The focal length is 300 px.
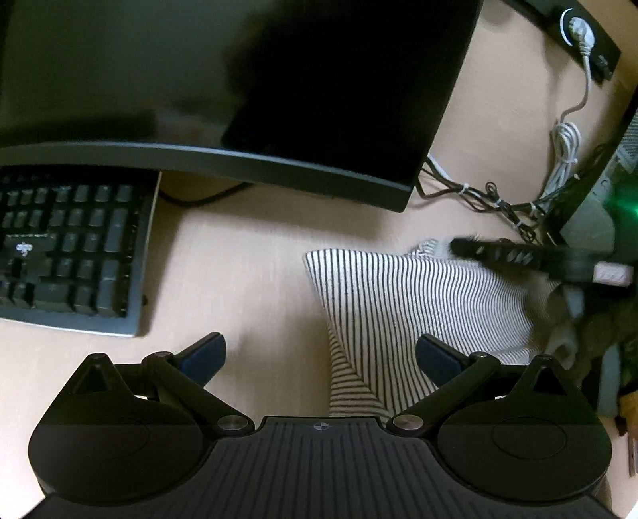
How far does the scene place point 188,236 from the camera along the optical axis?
0.655 ft

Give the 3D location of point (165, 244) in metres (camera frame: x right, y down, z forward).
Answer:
(-0.102, -0.023, 0.189)

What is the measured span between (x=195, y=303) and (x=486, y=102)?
0.41 metres

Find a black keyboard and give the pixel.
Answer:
[67, 248]

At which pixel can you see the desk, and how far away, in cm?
(239, 288), 18.6 cm

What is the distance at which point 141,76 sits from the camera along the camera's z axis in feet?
0.37

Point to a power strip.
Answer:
(599, 41)

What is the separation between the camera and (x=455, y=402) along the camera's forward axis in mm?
69

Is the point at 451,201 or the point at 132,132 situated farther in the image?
the point at 451,201

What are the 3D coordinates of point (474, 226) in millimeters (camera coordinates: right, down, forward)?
(204, -63, 333)

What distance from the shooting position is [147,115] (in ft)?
0.42

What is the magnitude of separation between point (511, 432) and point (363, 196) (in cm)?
14.4

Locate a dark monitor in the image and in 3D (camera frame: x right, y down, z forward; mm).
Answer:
(239,99), at (-37, -91, 131)

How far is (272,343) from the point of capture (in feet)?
0.56

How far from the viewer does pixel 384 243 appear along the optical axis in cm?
25.9

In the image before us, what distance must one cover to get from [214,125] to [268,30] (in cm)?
5.9

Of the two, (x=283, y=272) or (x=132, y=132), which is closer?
(x=132, y=132)

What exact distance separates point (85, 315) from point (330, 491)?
15.9 cm

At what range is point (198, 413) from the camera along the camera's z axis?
0.07 m

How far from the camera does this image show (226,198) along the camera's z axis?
23.7 cm

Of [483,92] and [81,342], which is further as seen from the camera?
[483,92]
